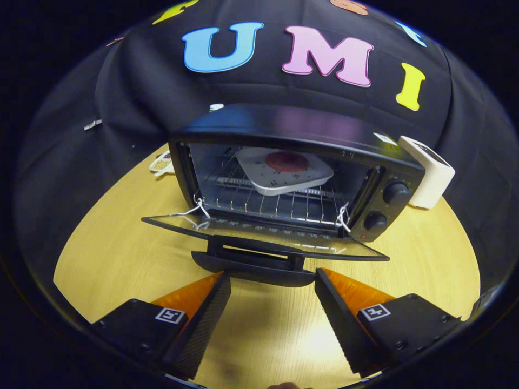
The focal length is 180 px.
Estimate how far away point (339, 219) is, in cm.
26.1
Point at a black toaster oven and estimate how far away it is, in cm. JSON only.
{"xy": [301, 129], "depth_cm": 19.5}
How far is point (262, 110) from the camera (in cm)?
27.4
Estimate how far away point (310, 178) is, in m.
0.320
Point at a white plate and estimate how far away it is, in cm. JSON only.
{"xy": [285, 177], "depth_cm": 32.0}
